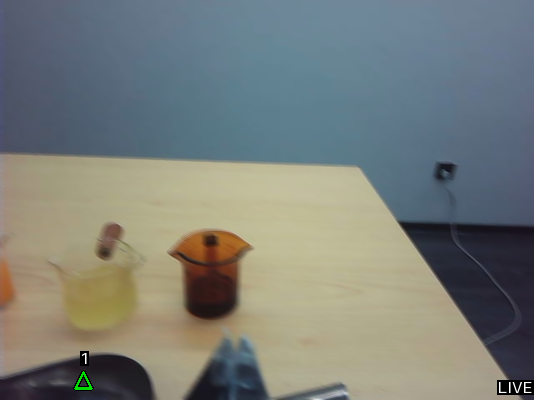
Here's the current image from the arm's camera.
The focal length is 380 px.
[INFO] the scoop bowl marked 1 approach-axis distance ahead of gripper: 7.3 centimeters
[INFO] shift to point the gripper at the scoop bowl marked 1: left: 10.5 centimeters / down: 13.1 centimeters
